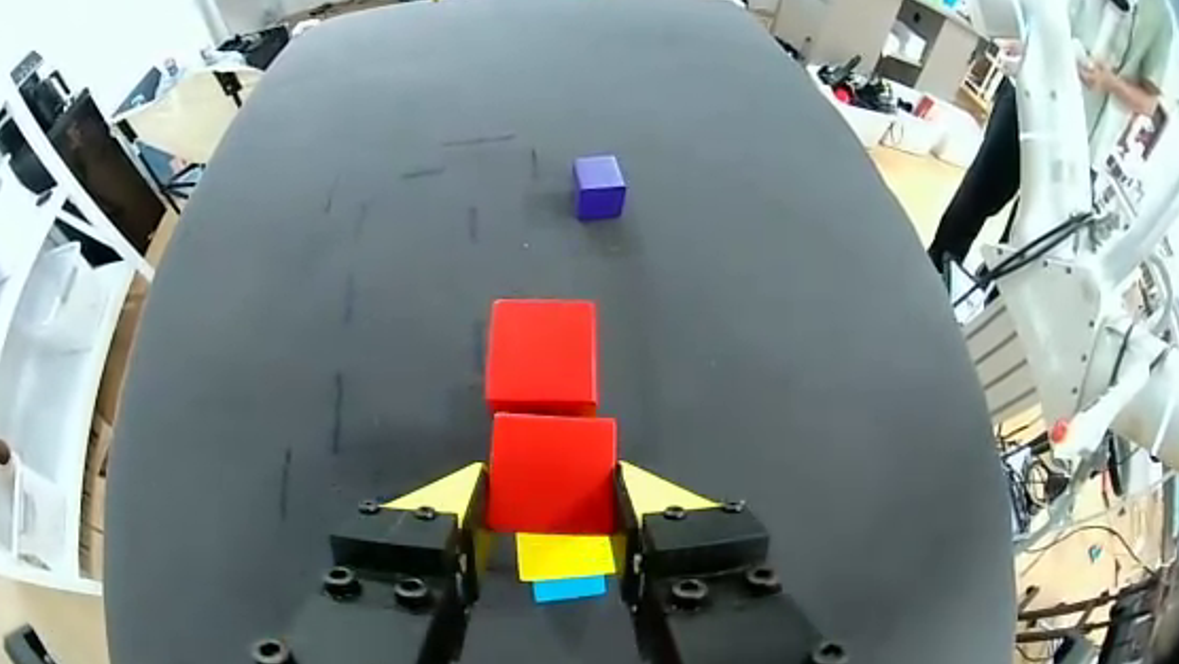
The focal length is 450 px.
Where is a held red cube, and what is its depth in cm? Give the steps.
Location: (554, 472)
Edge pixels: (487, 472), (615, 477)
Size in the image = √((615 - 487)² + (477 - 472)²) = 128 px
Actual size ≈ 3.0 cm
Depth = focal length × actual size / size in the image = 450 × 3.0 / 128 = 10.5 cm
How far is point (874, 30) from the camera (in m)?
1.27
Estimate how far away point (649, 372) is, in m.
0.24
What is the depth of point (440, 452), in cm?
22.1
